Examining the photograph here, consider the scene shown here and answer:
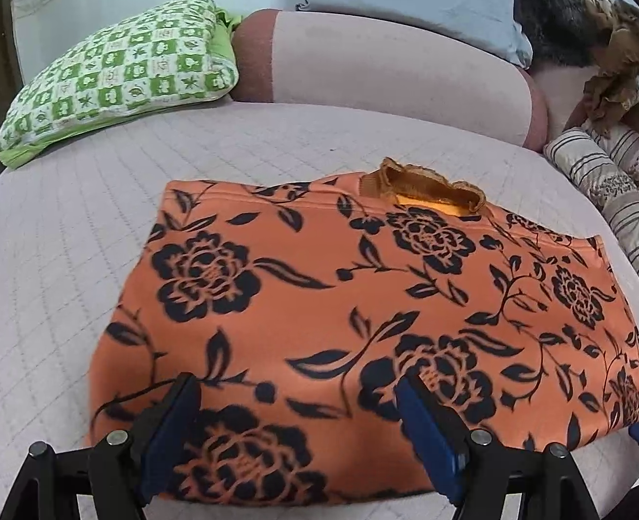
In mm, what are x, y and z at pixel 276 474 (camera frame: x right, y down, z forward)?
(-17, 92, 105)

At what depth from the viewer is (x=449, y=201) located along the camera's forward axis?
30.8cm

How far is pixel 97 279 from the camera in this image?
19.7cm

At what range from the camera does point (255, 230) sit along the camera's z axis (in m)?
0.217

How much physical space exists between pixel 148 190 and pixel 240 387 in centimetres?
25.5

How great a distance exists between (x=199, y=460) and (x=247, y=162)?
0.314 meters

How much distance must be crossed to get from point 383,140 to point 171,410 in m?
0.447

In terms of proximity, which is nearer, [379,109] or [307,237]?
[307,237]

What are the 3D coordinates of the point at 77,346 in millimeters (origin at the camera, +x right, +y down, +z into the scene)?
(-168, 55, 154)

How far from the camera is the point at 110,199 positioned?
273 millimetres

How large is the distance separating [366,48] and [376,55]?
0.025m

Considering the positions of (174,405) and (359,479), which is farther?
(359,479)

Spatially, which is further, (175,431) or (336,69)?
(336,69)

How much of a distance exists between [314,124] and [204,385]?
42.4 cm

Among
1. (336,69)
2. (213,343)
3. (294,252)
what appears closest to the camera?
(213,343)

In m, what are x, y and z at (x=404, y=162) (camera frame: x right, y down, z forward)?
(0.116, -0.134, 0.385)

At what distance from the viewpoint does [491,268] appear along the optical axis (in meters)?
0.228

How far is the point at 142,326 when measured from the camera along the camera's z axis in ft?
0.467

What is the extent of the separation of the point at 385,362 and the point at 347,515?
88mm

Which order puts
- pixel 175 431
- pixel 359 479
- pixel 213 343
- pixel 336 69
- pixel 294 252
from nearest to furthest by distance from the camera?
pixel 175 431
pixel 359 479
pixel 213 343
pixel 294 252
pixel 336 69

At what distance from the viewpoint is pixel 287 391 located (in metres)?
0.138

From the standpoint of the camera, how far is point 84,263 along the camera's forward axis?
0.206 metres

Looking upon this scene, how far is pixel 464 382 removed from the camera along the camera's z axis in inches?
5.70
